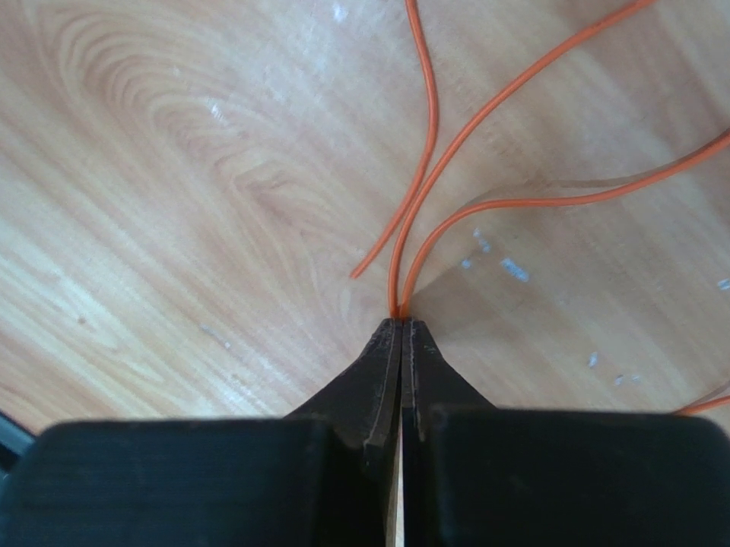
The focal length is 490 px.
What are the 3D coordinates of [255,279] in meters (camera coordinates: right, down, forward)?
(-0.034, 0.002, 0.157)

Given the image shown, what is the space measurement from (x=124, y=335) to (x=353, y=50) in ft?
0.430

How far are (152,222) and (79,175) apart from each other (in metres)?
0.025

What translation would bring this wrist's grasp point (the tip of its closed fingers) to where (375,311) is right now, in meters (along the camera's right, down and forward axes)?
(-0.007, -0.005, 0.003)

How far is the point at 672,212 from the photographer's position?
116 mm

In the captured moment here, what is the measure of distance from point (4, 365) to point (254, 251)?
0.434 feet

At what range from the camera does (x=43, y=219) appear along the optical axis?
0.539 ft

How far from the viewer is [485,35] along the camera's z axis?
0.107 m

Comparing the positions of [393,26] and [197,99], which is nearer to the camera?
[393,26]

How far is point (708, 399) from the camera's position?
139 mm

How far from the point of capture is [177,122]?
0.136 m

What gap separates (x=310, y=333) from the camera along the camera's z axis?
0.162 metres

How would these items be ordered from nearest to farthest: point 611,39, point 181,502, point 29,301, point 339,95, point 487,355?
point 181,502
point 611,39
point 339,95
point 487,355
point 29,301

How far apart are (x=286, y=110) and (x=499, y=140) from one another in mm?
55

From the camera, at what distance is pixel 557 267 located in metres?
0.130

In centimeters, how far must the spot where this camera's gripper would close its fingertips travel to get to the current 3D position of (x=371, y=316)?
1.0

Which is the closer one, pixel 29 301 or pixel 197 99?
pixel 197 99

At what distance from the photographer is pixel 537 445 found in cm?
3.2

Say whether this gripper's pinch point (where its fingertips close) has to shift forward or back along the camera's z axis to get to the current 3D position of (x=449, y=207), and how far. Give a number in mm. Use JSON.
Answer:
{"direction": "back", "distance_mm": 20}

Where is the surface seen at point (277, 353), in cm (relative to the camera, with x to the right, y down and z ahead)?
(-2.9, 2.7, 17.0)

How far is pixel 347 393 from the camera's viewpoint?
87 millimetres

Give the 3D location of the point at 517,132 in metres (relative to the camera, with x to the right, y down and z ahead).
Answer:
(0.037, -0.034, 0.116)

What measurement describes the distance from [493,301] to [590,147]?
50mm

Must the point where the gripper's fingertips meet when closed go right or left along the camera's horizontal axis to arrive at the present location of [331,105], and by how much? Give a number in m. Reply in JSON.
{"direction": "left", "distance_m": 0.019}

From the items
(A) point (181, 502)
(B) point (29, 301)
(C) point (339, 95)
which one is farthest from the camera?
(B) point (29, 301)

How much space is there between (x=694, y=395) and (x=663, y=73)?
0.095 metres

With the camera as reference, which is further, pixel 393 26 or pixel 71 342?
pixel 71 342
